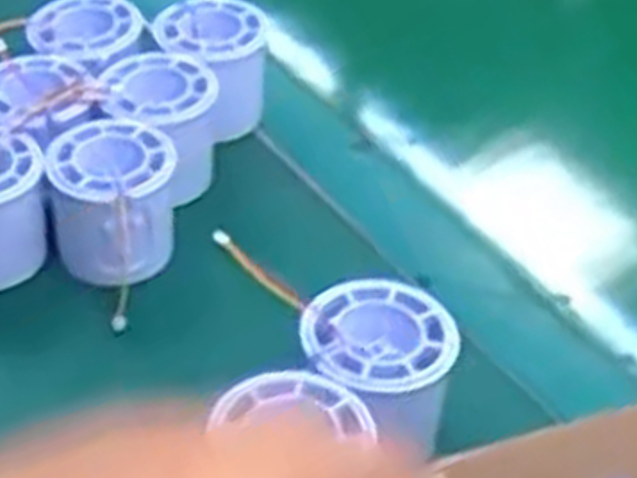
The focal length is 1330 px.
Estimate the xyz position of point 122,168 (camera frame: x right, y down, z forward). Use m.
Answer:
(-0.083, -0.030, 0.556)

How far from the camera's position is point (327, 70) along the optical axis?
2.153m

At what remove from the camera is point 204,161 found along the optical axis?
23.99 inches

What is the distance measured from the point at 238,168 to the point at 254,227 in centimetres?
3.8

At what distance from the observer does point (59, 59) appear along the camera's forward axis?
611 millimetres

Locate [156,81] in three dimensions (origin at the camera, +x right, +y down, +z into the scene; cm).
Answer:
(-7.4, -7.2, 60.1)

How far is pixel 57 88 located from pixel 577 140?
5.835ft

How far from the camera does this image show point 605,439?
0.458 metres

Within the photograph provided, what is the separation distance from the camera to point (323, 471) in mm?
303

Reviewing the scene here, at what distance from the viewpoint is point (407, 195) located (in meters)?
0.702

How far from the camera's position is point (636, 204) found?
2.362 metres

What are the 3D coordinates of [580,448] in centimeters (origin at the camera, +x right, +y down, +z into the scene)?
(8.4, 6.8, 45.7)

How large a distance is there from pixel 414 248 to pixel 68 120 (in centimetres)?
22.0

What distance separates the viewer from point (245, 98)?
641 mm

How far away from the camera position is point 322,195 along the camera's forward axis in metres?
0.691
